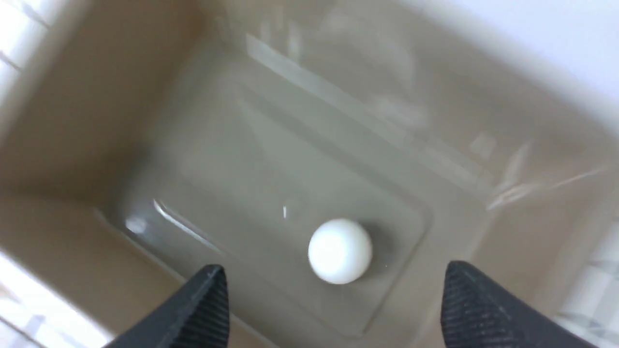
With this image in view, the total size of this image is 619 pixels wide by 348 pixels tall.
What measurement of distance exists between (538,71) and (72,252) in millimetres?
255

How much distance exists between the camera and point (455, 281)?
0.349ft

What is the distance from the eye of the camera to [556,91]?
201 mm

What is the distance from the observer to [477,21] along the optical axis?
0.684 ft

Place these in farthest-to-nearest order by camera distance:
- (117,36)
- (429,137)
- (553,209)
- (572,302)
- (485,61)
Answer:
1. (429,137)
2. (117,36)
3. (553,209)
4. (485,61)
5. (572,302)

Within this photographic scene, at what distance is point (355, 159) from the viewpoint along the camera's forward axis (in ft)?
0.95

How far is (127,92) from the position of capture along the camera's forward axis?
283mm

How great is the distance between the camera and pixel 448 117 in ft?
0.91

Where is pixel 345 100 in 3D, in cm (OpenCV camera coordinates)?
(1.7, -5.5, 29.2)

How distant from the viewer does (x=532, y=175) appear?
0.27 m

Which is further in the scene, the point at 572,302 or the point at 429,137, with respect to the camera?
the point at 429,137

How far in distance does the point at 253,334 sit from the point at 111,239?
0.11 meters

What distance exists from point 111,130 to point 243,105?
0.09 meters

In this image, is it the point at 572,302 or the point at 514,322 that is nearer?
the point at 514,322

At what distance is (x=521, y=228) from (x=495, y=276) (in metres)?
0.03

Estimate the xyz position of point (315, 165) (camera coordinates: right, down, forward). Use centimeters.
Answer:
(-0.2, -1.1, 29.0)

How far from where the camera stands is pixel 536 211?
0.25 metres

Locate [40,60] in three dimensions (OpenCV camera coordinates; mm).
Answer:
(-141, -62, 223)

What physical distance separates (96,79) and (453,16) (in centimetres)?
19.9

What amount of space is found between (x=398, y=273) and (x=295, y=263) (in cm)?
6.7

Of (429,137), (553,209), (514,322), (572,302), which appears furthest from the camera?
(429,137)

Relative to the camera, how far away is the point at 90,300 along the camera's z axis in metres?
0.21
